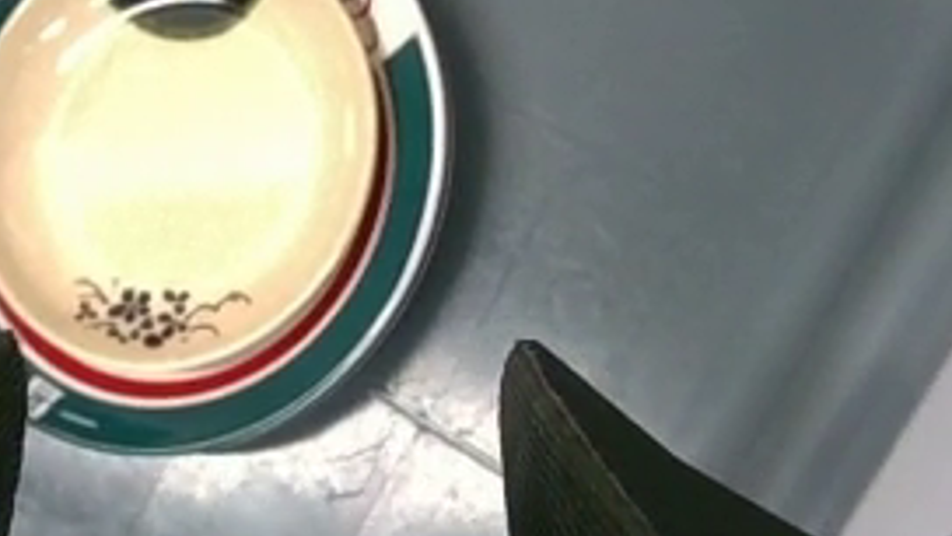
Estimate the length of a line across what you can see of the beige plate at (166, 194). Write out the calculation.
True size ≈ 11.7 cm
Edges: (162, 34), (186, 376)
Apparent size = √((186 - 162)² + (376 - 34)²) = 343 px
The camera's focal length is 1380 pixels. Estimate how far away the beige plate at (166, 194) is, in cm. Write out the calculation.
Depth = focal length · true size / apparent size = 1380 · 11.7 / 343 = 47.1 cm
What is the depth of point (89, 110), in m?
0.481
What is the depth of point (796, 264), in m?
0.405
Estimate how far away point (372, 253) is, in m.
0.423
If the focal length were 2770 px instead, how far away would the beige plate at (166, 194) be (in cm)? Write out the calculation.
Depth = focal length · true size / apparent size = 2770 · 11.7 / 343 = 94.5 cm
